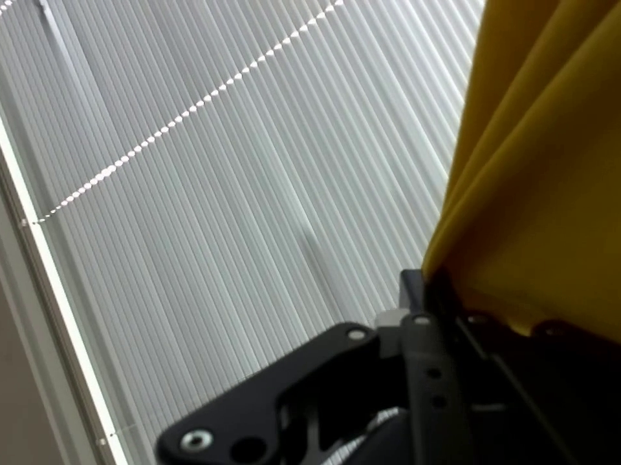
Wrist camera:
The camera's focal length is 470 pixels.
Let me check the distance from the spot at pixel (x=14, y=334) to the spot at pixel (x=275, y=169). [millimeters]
819 mm
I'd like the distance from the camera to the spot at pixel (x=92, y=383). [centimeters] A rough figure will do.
113 cm
